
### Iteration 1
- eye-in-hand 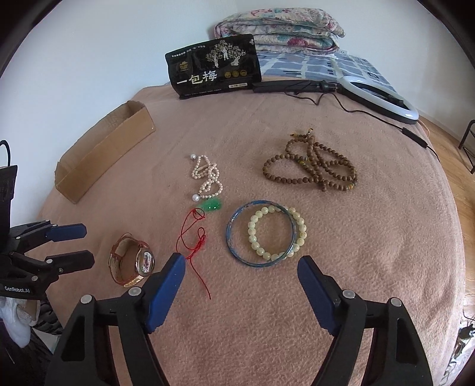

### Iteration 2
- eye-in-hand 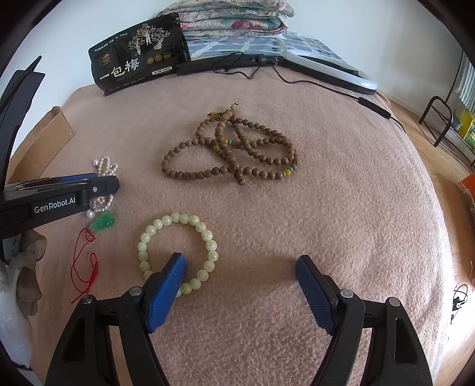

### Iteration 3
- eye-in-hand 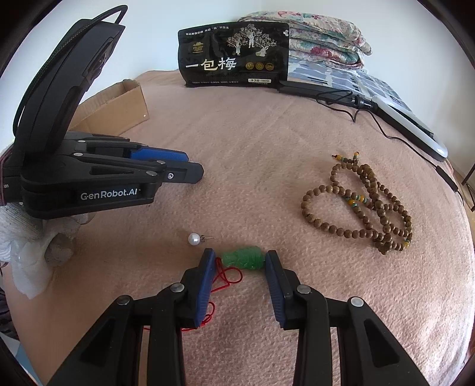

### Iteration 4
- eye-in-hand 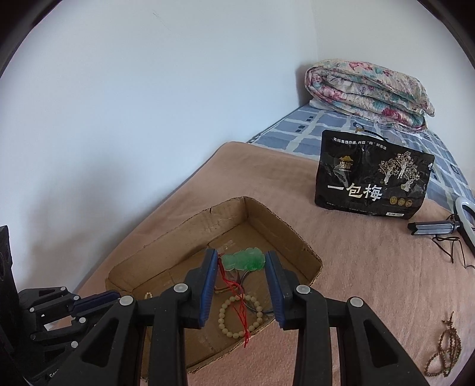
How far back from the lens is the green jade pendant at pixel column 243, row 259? I'd say 122 millimeters.
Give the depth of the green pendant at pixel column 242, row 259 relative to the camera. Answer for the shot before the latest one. Approximately 117 millimeters.
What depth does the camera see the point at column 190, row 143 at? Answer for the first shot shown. The point at column 190, row 143 sits about 288 millimeters away.
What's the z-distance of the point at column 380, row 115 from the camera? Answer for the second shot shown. Approximately 220 millimeters.
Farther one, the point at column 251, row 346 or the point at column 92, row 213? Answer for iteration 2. It's the point at column 92, row 213.
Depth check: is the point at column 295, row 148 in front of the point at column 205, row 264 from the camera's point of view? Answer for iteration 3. No.
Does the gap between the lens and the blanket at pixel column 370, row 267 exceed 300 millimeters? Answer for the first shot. No.
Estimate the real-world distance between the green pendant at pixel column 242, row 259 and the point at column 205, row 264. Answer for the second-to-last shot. 29 millimeters
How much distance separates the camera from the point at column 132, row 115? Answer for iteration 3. Somewhere near 227 millimeters.
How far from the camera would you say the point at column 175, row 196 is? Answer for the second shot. Maybe 143 millimeters.
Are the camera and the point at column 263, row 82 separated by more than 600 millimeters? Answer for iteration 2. No.
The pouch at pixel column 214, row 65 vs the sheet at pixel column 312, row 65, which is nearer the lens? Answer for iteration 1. Looks like the pouch.
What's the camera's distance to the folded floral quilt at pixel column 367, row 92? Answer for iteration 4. Roughly 606 millimeters.
